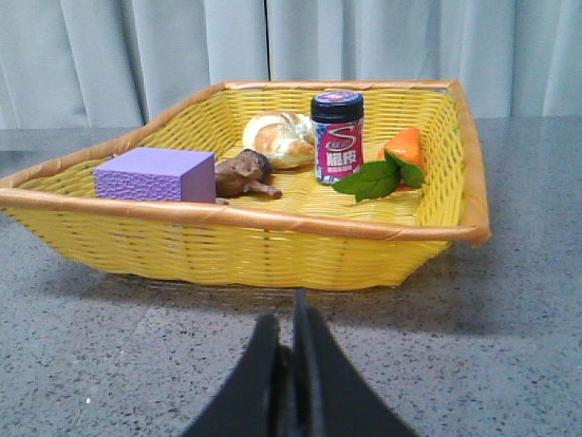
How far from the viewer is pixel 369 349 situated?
27.1 centimetres

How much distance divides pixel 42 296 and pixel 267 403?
302 mm

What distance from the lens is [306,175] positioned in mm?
507

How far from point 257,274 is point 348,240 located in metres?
0.063

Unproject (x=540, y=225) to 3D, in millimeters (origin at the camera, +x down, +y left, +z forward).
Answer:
(5, -189, 402)

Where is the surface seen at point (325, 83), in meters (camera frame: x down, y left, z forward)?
(-0.156, -0.040, 0.600)

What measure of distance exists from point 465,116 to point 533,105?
1.200ft

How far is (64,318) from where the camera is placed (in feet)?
1.018

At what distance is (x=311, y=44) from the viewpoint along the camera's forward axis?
2.371 feet

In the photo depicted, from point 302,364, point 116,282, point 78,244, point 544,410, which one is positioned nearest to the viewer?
point 302,364

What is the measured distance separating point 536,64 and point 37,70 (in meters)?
0.704

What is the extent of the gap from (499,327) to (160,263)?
19.2 centimetres

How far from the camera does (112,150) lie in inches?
17.19

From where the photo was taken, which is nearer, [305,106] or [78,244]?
[78,244]

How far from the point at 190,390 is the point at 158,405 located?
0.052 feet

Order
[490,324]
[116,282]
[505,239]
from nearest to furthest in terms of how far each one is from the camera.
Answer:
1. [490,324]
2. [116,282]
3. [505,239]

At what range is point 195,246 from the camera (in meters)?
0.284

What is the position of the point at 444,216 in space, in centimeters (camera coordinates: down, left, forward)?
(-0.1, -8.9, 30.5)

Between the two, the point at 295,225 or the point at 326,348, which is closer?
the point at 326,348

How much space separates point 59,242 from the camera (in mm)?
316

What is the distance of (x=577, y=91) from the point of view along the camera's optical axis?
2.302 feet

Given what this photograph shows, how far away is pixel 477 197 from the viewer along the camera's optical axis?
284mm

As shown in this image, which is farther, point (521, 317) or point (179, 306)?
point (179, 306)
